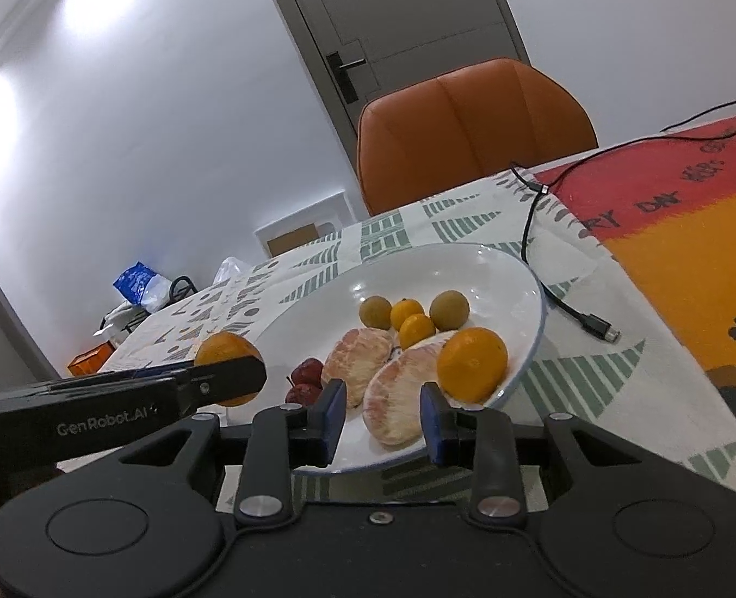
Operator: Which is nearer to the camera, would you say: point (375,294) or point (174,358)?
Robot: point (375,294)
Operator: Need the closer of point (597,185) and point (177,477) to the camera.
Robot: point (177,477)
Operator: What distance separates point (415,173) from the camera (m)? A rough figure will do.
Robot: 0.73
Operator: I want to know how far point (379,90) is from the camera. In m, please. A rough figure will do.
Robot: 1.51
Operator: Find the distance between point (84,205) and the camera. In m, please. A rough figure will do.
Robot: 1.78
